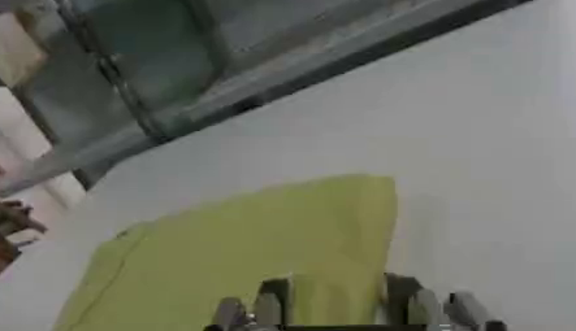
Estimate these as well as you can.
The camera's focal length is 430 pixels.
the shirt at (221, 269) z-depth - 12 in
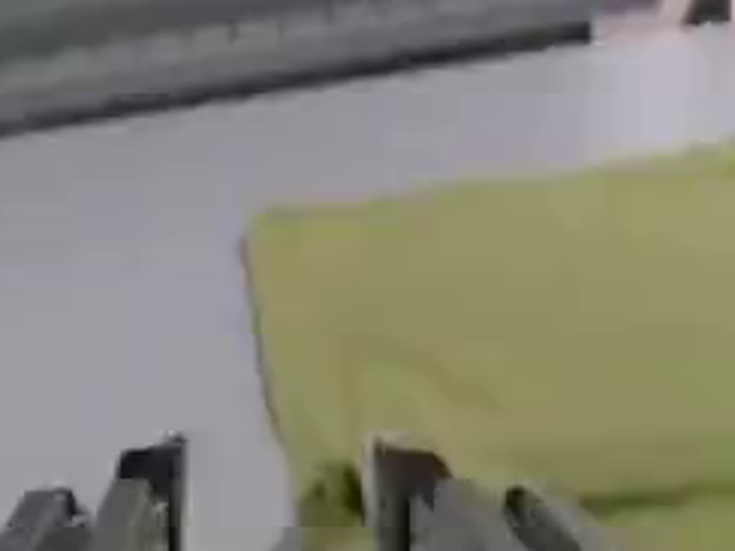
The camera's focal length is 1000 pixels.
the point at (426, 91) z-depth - 26 in
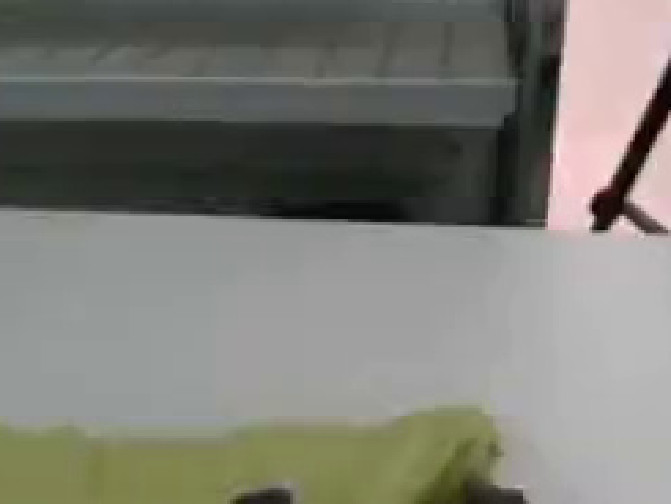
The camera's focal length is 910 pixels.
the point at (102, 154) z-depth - 49 in
